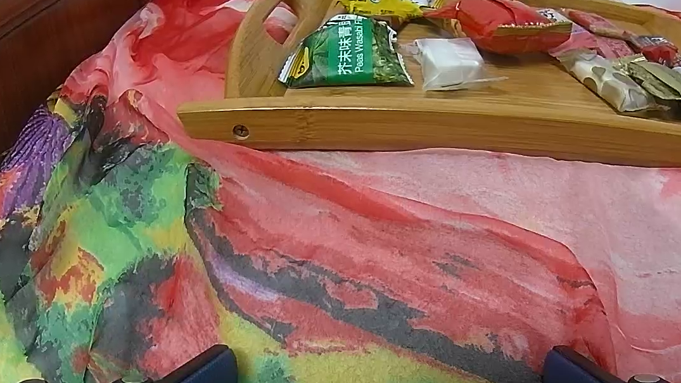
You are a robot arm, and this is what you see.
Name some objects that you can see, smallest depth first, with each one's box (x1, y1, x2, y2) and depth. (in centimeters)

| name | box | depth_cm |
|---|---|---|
| green snack packet | [278, 14, 412, 88] | 24.9 |
| red snack packet | [567, 9, 628, 39] | 33.1 |

